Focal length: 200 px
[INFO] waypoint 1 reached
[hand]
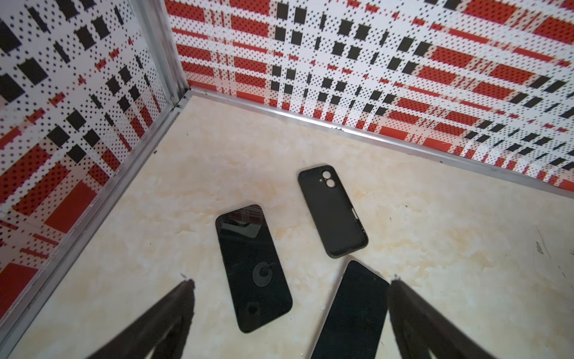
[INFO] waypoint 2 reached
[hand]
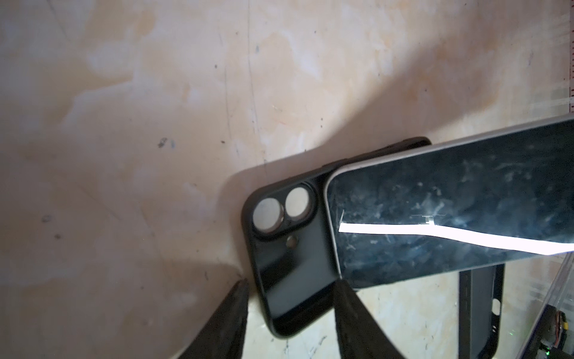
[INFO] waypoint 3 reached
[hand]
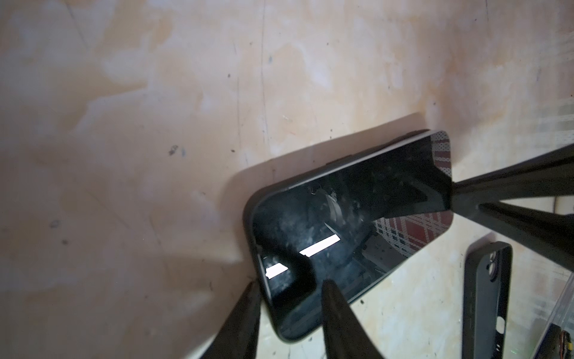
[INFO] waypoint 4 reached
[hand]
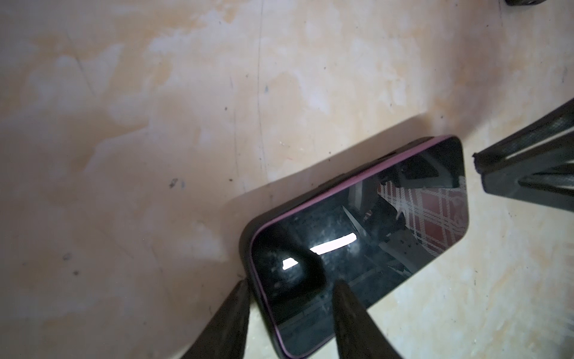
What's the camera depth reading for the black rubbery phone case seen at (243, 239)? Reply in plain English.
It's about 92 mm away.
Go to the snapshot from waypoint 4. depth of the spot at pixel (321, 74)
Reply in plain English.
It's about 109 mm away.
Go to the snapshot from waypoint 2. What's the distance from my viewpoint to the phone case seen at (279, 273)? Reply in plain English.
105 mm or so.
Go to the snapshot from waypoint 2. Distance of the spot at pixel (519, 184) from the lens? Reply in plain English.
103 mm, roughly.
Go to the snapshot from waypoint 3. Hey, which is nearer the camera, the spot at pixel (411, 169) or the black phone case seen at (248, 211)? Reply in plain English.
Looks like the black phone case seen at (248, 211).
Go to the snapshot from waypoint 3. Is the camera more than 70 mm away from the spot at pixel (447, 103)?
Yes
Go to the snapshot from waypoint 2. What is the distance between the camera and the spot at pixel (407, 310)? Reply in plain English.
Maybe 165 mm.
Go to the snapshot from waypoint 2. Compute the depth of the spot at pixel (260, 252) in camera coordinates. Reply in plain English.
99 mm from the camera.
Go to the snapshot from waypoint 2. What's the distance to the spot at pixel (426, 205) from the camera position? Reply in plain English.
It's roughly 106 mm from the lens.
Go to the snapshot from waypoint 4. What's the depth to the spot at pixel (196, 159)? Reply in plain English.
Looks like 87 mm.
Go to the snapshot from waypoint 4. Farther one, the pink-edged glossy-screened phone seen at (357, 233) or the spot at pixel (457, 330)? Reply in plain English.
Farther: the spot at pixel (457, 330)
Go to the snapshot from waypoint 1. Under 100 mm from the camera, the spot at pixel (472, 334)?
No
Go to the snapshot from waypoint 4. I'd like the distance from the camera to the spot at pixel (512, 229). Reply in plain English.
Looks like 210 mm.
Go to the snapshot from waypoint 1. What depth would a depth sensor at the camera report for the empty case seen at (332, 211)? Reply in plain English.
It's roughly 347 mm from the lens.
